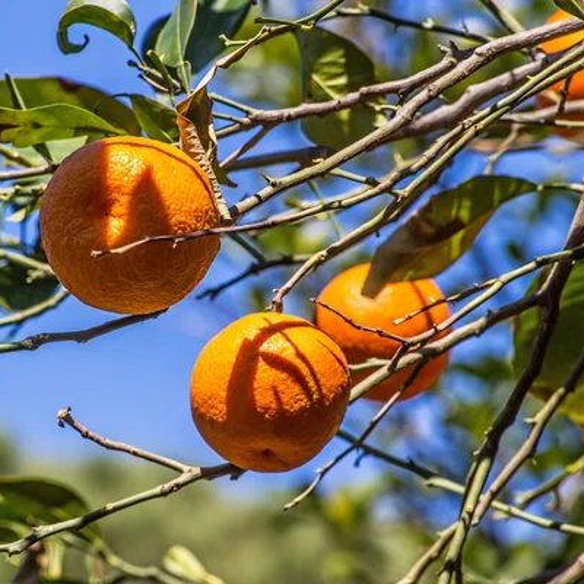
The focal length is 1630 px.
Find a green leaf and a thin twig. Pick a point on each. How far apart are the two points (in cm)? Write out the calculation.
Green leaf: at (35, 100), depth ≈ 79.5 cm
Thin twig: at (356, 441), depth ≈ 71.6 cm
Offset across the image ≈ 21.9 cm
Depth offset = 79.5 - 71.6 = 7.9 cm
Distance = √(offset across the image² + depth offset²) = √(21.9² + 7.9²) = 23.3 cm
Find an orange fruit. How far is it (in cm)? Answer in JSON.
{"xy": [124, 216], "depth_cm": 60.0}
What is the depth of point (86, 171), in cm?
60.7
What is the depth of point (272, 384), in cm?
62.5
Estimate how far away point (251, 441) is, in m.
0.630
